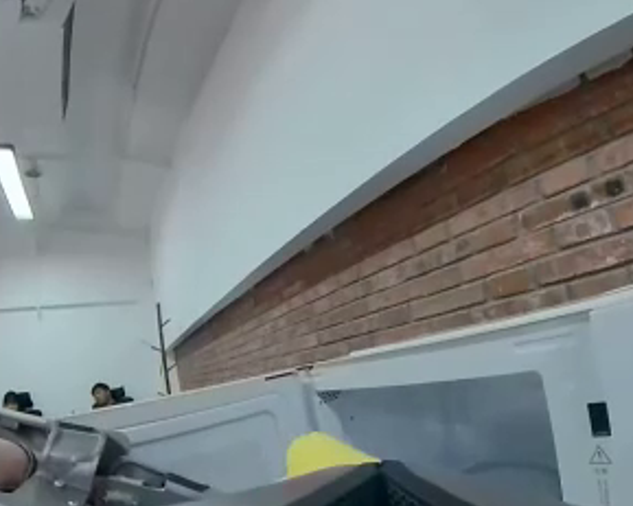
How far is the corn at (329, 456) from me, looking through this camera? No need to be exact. I'd estimate 8in.
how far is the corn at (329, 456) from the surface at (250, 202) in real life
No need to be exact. Roughly 54in in a straight line.
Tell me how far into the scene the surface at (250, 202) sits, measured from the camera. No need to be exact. About 59in from the camera.
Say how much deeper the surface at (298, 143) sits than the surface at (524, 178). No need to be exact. By about 22in.
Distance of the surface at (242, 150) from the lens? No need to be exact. 63in or so.
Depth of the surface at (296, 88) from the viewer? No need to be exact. 47in.
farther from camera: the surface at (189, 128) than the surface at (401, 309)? yes
